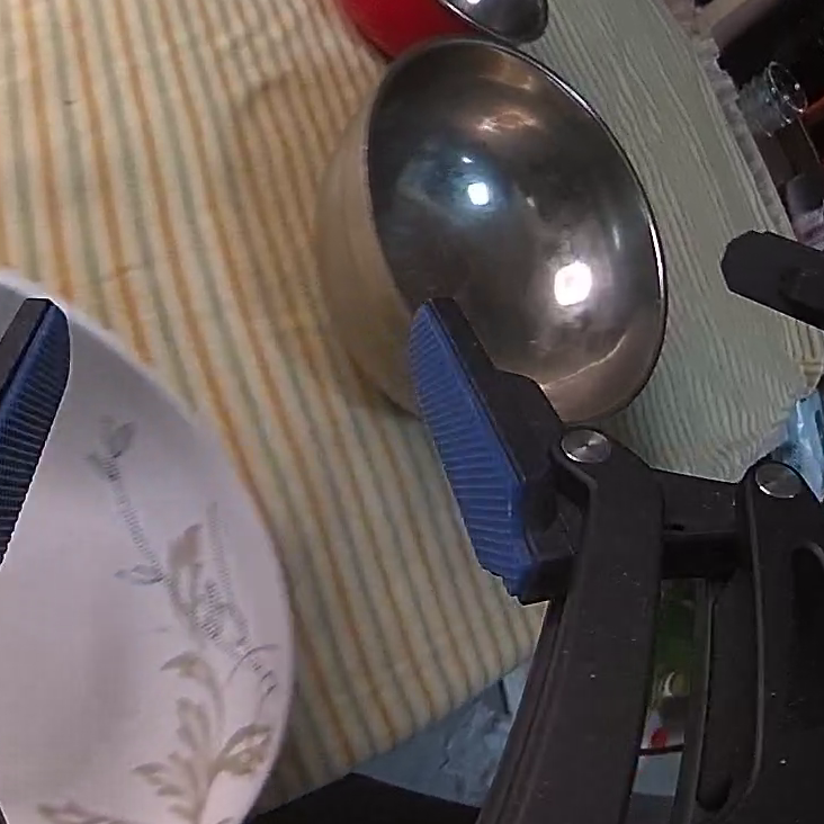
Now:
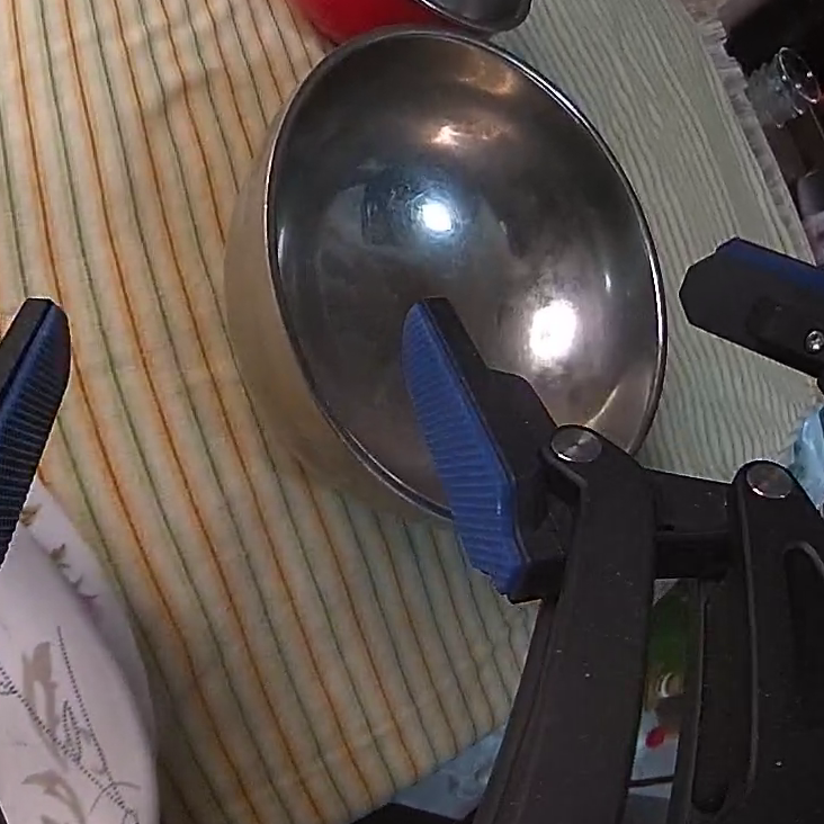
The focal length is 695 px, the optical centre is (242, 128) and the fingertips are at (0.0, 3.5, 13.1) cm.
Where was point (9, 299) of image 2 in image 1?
[132, 258]
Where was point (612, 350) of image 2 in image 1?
[621, 304]
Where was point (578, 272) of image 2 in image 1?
[592, 241]
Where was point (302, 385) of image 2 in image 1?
[381, 325]
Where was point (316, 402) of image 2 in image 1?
[391, 339]
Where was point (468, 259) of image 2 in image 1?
[503, 226]
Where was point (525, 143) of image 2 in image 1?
[549, 133]
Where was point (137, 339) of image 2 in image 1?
[238, 290]
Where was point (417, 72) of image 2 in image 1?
[462, 73]
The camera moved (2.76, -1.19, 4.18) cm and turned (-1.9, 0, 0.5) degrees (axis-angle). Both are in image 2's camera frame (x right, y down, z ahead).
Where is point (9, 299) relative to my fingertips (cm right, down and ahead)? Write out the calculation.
Match in image 1: (132, 258)
Lens distortion: too large to triangulate
Depth by eye: about 17.3 cm
Right of the camera: about -6.2 cm
Down from the camera: about 4.5 cm
Offset = (right, down, depth) - fingertips = (-6.2, 4.5, 17.3) - (0.0, 3.5, 13.1) = (-6.2, 1.0, 4.2) cm
Would closing now pinch that exact spot? no
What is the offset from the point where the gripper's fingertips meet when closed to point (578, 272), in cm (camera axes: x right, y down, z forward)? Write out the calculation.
Match in image 1: (592, 241)
Lens distortion: noticeable, but triangulation still works here
With the camera's turn undone = (592, 241) rotated by (1.9, 0, -0.5) degrees = (591, 214)
Parallax in y = 214 - 272 = -58 px
Pixels from centre = 214 - 128 = 86 px
Depth = (focal length * move down - pixels from centre * move ahead) / parallax = (695 * (-1.19) - 86 * 4.18) / (-58) = (-827.05 - 359.48) / (-58) = -1186.53 / (-58) = 20.5 cm
Right of the camera: about 11.0 cm
Down from the camera: about 4.7 cm
Offset = (right, down, depth) - fingertips = (11.0, 4.7, 20.5) - (0.0, 3.5, 13.1) = (11.0, 1.2, 7.4) cm
Would closing now pinch that exact spot? no
